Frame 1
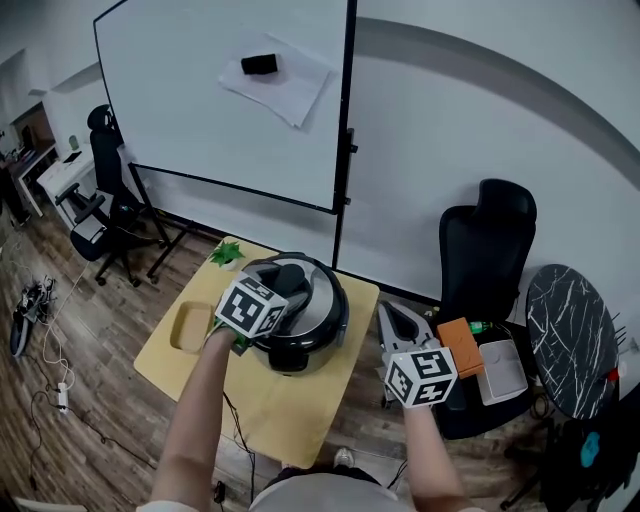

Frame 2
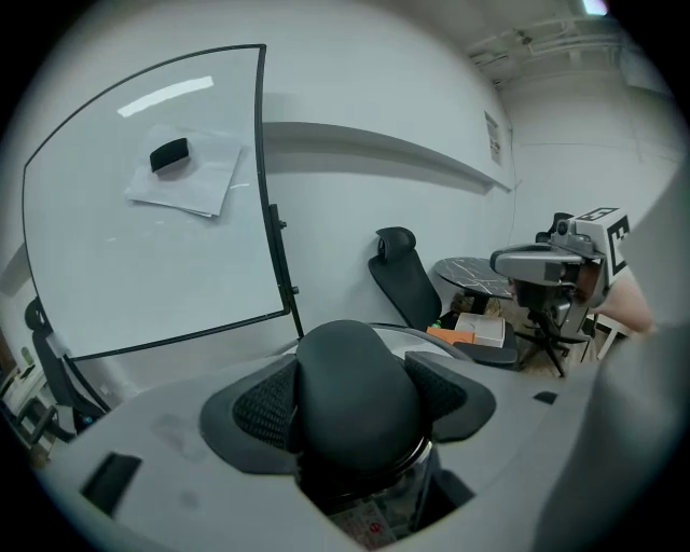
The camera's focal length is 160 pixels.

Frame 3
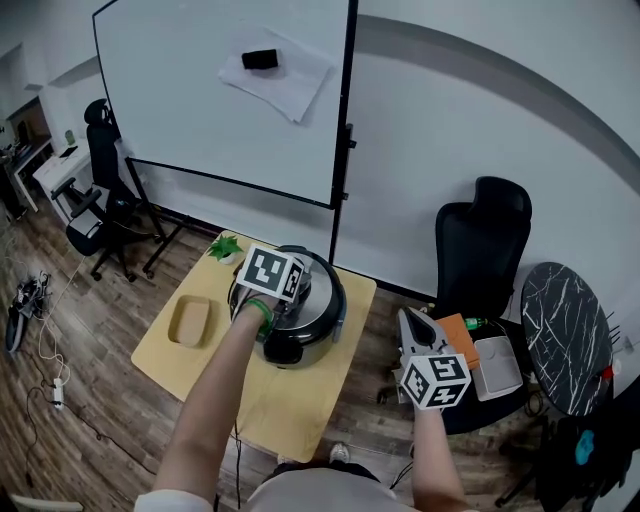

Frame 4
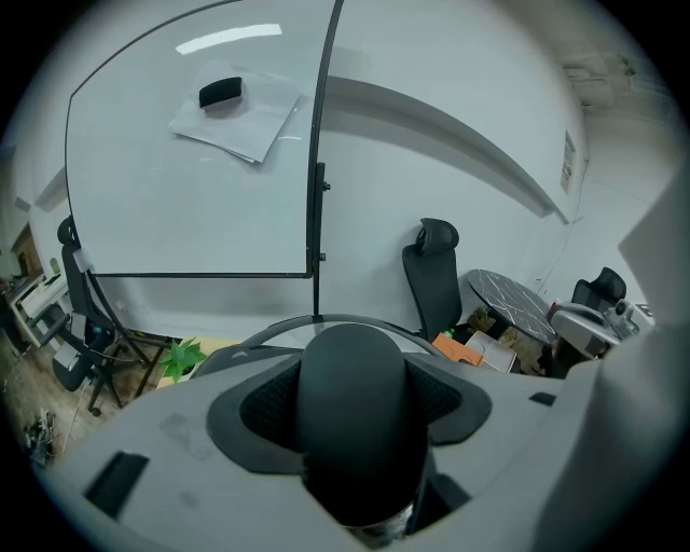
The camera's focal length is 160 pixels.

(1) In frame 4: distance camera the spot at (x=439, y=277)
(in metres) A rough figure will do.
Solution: 0.79 meters
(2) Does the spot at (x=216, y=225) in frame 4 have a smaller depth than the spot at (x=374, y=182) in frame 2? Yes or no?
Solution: yes
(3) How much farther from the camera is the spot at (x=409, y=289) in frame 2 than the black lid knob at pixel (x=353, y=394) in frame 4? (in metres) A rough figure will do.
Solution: 0.76 meters
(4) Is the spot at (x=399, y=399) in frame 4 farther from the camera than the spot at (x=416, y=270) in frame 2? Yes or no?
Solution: no
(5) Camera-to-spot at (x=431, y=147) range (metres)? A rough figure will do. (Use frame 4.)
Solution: 0.61 meters
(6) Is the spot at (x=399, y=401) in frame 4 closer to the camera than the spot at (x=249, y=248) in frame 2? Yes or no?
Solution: yes
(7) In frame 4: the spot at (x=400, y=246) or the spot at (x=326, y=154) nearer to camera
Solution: the spot at (x=326, y=154)
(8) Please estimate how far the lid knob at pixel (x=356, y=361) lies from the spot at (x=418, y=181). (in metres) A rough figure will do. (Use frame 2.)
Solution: 1.18 meters
